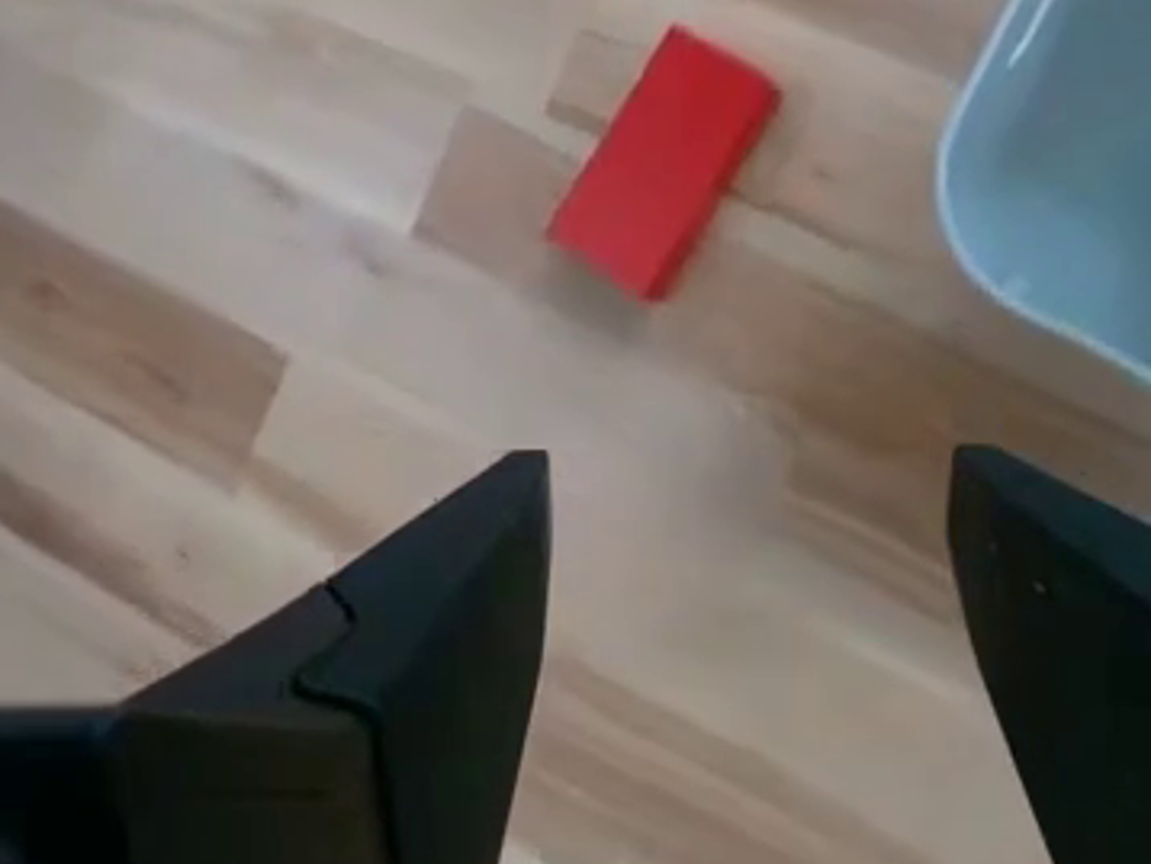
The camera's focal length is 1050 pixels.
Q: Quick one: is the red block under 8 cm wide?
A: yes
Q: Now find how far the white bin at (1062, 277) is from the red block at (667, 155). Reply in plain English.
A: In the real scene, the red block and the white bin are separated by 9.7 cm, point to point.
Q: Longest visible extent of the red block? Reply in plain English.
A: Taking its longest dimension, the red block measures about 6.1 cm.
